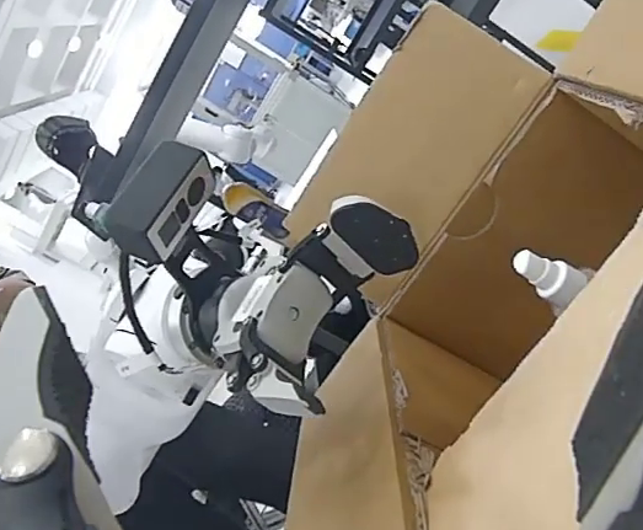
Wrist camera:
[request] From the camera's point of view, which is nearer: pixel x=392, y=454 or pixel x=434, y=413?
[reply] Pixel x=392, y=454.
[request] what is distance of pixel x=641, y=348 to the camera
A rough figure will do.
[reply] 9 cm.
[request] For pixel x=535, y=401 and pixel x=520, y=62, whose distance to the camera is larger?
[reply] Pixel x=520, y=62.
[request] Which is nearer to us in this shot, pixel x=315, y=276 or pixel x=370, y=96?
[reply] Pixel x=315, y=276.
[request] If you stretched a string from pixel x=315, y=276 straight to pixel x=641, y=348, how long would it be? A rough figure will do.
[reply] 29 cm.
